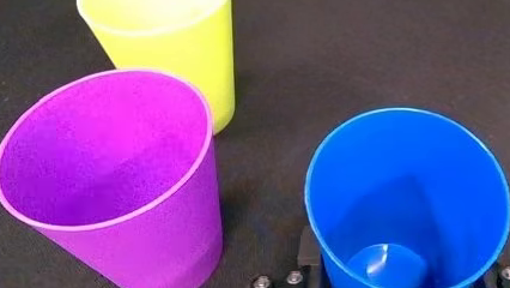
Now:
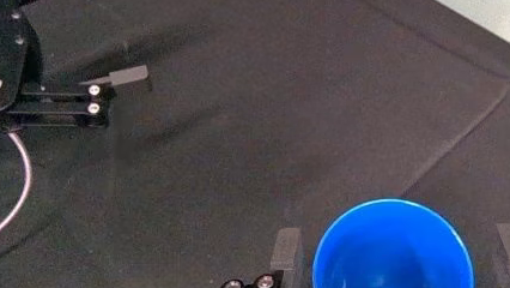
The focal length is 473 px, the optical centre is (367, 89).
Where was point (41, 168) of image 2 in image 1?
out of view
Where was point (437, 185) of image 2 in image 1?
[246, 0]
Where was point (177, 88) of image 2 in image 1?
out of view
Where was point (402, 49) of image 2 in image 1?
out of view
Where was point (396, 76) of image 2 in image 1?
out of view
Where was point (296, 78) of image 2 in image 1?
out of view
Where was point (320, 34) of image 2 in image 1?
out of view
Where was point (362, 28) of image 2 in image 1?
out of view
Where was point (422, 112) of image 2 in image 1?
out of view
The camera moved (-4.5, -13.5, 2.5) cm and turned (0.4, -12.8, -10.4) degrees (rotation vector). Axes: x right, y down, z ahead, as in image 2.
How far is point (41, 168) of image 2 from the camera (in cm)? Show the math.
Same point in image 1: out of view, so can't triangulate
Depth ≈ 32.6 cm
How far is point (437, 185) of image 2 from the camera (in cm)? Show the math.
Same point in image 1: (246, 0)
Lens distortion: small
Without the rotation = (246, 0) rotated by (-0.4, 12.8, 10.4) degrees = (371, -5)
Disparity in y = -5 - 185 = -190 px
Pixels from centre = -5 - 89 = -94 px
Depth = (focal length * move down - pixels from centre * move ahead) / disparity = (473 * (-13.5) - (-94) * 2.5) / (-190) = (-6385.5 - (-235)) / (-190) = -6150.5 / (-190) = 32.4 cm
